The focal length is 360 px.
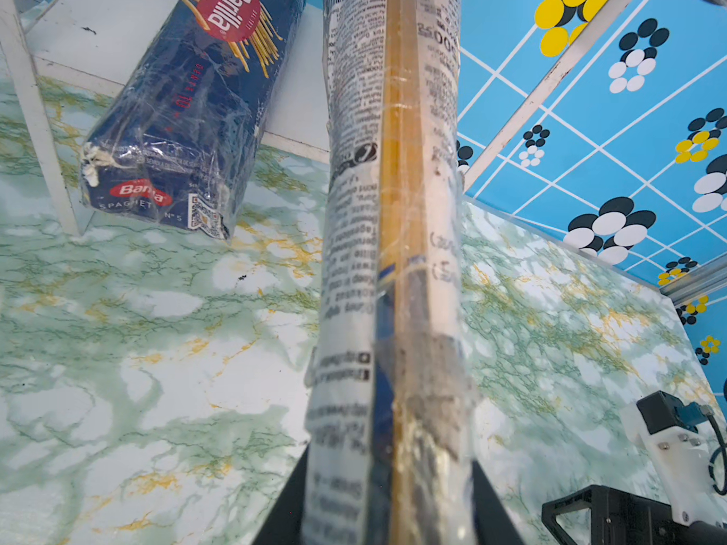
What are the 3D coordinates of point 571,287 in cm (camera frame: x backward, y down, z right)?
(-57.2, 2.3, 34.7)

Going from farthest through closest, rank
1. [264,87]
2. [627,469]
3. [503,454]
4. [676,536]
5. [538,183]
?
[538,183]
[627,469]
[503,454]
[676,536]
[264,87]

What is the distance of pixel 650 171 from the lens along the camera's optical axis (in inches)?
21.13

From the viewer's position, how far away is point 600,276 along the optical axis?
0.626 meters

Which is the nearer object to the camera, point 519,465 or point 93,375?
point 93,375

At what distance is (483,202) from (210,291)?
0.480 metres

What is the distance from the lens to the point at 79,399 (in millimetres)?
273

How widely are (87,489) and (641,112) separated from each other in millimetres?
704

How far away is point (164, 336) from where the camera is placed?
12.25 inches

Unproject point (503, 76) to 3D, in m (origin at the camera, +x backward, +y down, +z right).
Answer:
(-0.464, -0.252, 0.195)

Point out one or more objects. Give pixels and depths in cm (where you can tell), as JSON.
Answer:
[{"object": "dark blue cardboard Barilla box", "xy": [189, 99], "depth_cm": 16.8}, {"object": "slim clear plastic bag", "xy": [394, 226]}]

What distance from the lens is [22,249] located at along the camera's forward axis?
302mm

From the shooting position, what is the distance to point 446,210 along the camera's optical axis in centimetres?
8.1

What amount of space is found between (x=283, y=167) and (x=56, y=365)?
284 millimetres

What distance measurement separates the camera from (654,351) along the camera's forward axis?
0.578m

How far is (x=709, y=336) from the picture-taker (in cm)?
66.2

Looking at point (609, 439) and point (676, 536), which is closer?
point (676, 536)

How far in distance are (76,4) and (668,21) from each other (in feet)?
1.915
